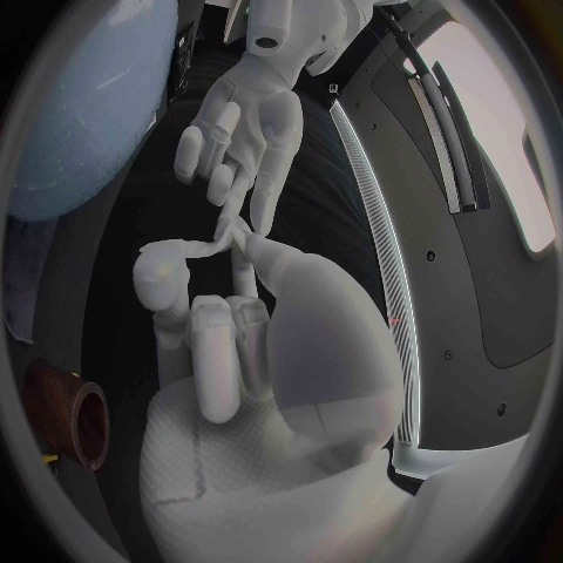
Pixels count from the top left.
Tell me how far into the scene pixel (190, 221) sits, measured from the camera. 55.9 cm
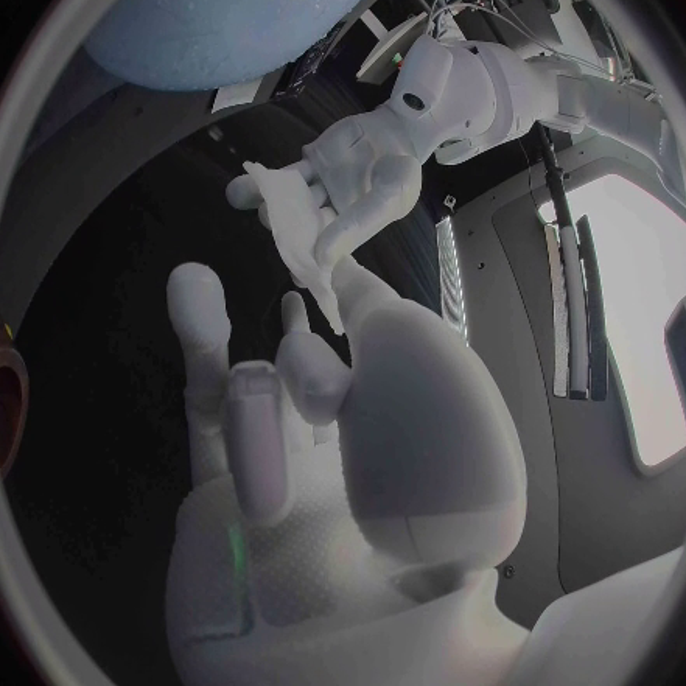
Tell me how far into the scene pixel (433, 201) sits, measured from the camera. 243.7 cm
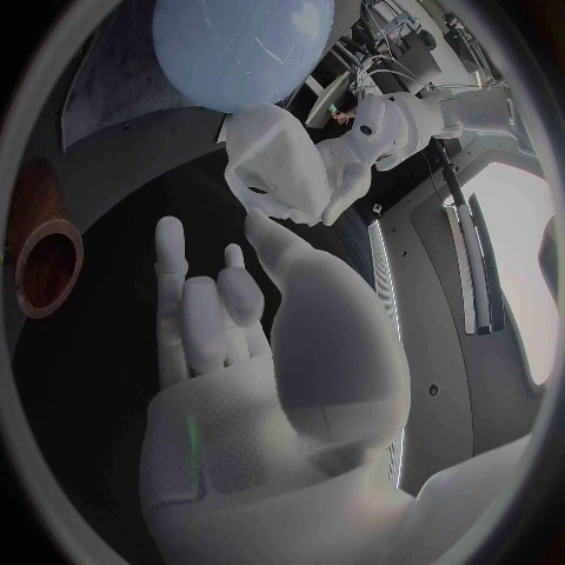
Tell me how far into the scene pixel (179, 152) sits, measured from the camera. 26.1 cm
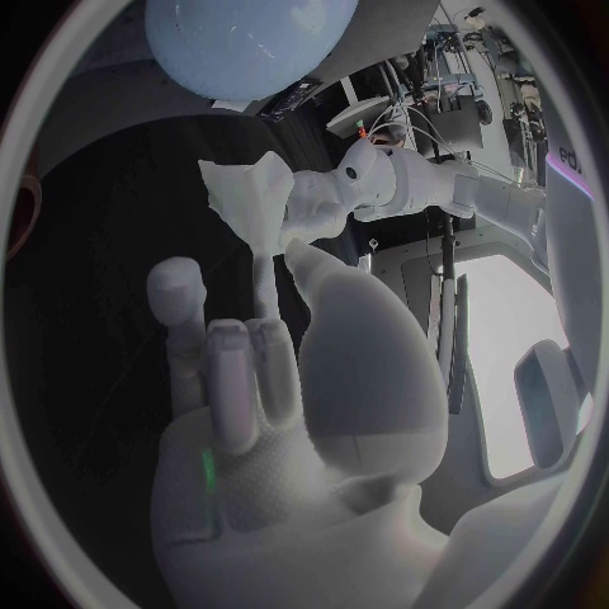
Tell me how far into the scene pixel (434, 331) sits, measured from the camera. 44.1 cm
